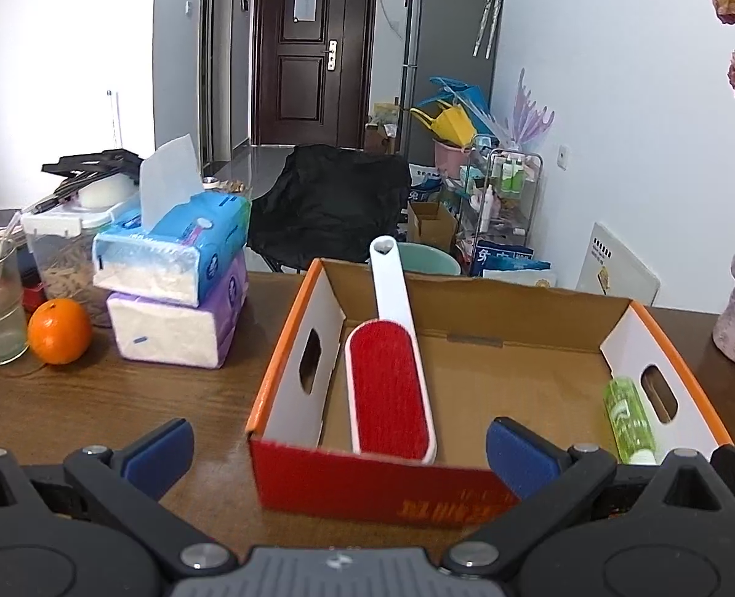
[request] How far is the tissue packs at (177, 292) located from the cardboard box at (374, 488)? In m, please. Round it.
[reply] 0.22
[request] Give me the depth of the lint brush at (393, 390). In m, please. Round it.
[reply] 0.31
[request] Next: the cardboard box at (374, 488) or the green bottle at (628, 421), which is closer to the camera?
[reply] cardboard box
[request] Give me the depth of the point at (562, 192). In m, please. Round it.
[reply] 1.67
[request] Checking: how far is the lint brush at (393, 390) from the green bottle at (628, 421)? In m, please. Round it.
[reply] 0.20
